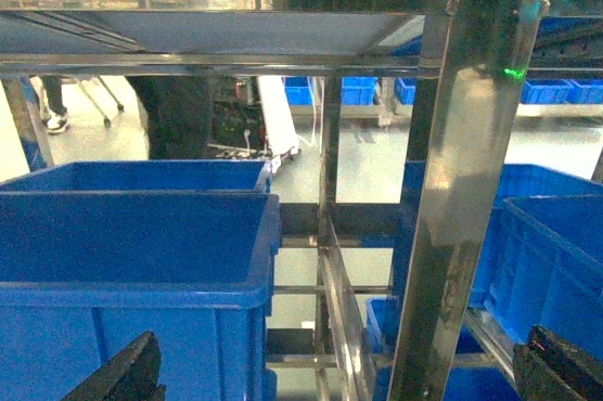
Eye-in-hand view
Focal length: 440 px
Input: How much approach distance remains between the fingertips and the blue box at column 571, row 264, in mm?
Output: 293
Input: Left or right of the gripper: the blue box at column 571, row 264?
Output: right
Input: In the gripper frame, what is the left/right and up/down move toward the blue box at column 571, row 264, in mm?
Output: right: 263 / down: 180
